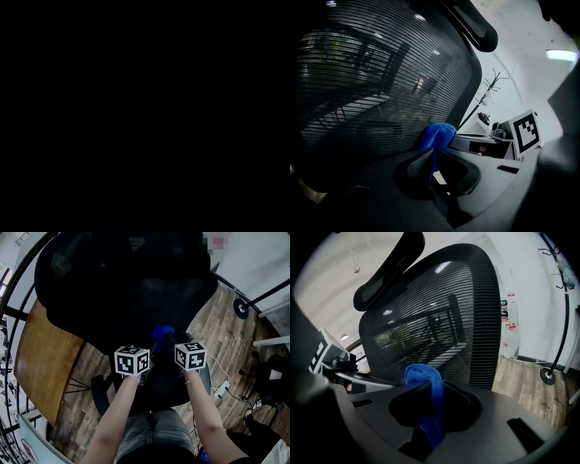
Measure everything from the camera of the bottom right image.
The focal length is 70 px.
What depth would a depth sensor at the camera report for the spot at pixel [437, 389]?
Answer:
10 cm
